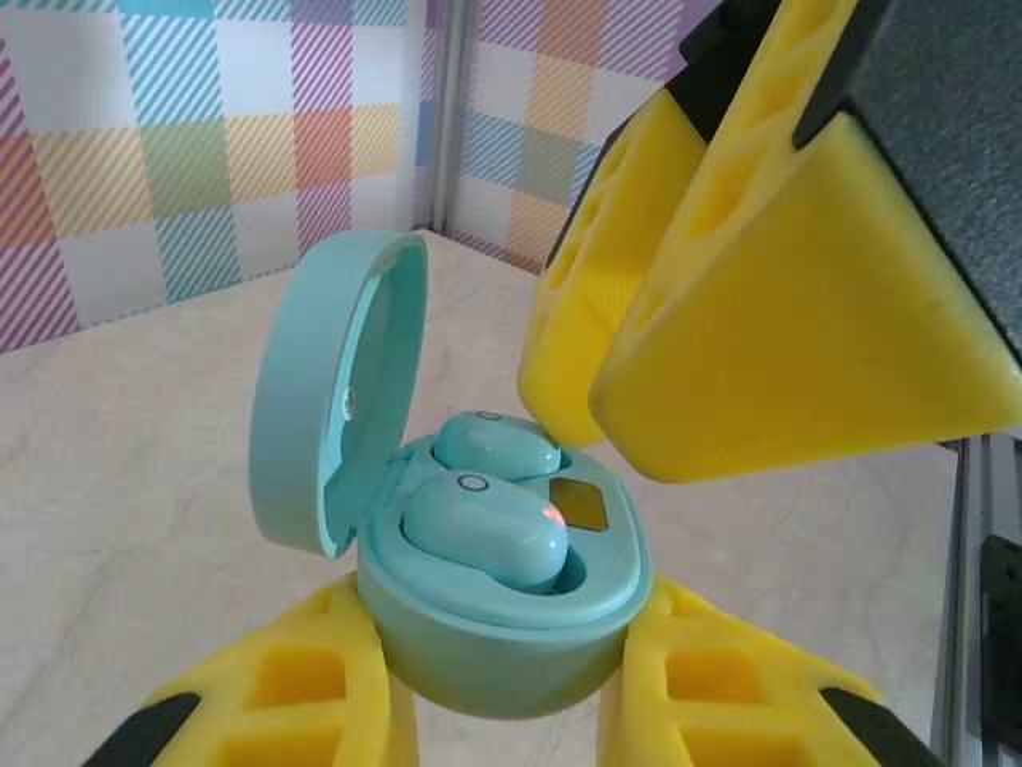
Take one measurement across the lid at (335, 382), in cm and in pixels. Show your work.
Actual span ≈ 3.9 cm
Opposite edges: (302, 548), (366, 232)
Span in the image = √((366 − 302)² + (548 − 232)²) = 322 px
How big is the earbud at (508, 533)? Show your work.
Actual span ≈ 2.0 cm
Opposite edges: (412, 494), (564, 557)
Span in the image = √((564 − 412)² + (557 − 494)²) = 165 px
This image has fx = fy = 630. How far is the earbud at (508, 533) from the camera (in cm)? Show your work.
Depth = focal length × actual span ÷ span in the image = 630 × 2.0 ÷ 165 = 7.6 cm
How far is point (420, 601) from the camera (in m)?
0.069
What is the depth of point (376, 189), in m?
0.848
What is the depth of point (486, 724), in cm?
32.4
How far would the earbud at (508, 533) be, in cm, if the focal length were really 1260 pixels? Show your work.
Depth = focal length × actual span ÷ span in the image = 1260 × 2.0 ÷ 165 = 15.3 cm
